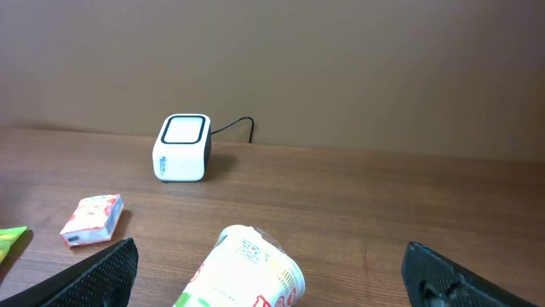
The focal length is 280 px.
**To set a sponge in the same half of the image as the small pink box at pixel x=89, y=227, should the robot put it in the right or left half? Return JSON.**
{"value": "left"}

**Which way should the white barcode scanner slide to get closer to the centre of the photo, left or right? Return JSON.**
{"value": "right"}

